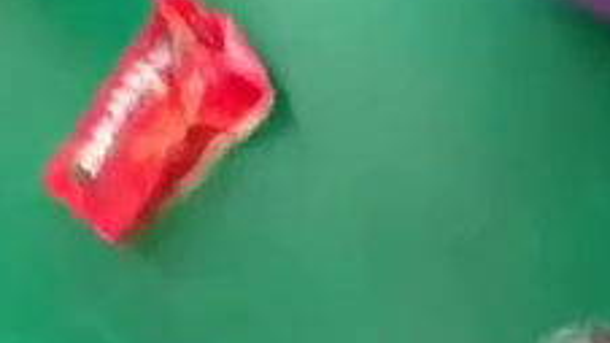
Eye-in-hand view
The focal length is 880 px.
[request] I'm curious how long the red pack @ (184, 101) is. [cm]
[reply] 7.8cm
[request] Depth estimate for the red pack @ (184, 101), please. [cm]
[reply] 27.2cm
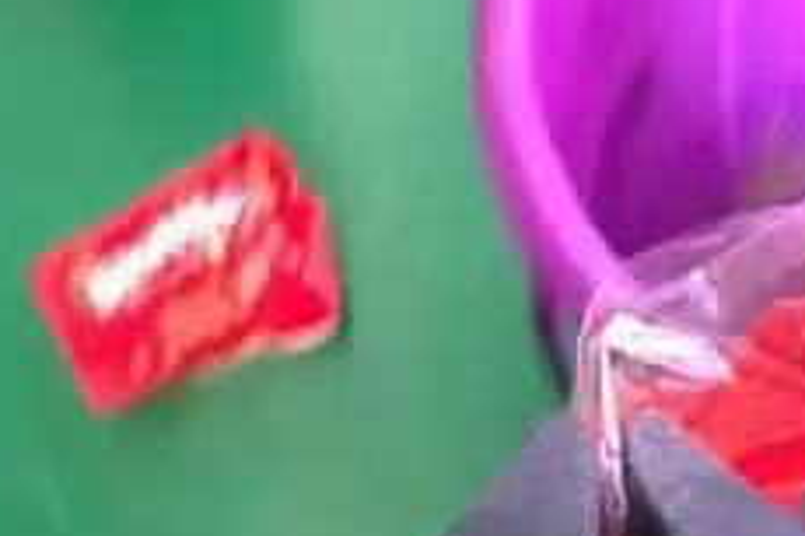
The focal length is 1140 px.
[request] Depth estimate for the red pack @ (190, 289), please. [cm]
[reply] 30.6cm
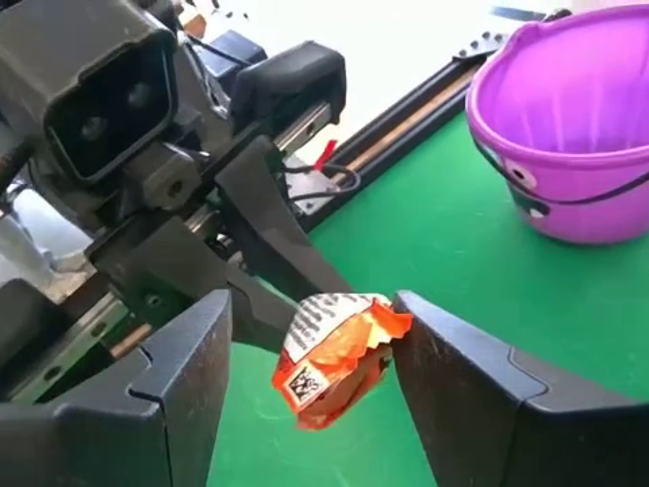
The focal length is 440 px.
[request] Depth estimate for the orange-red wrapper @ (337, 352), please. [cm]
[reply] 9.9cm
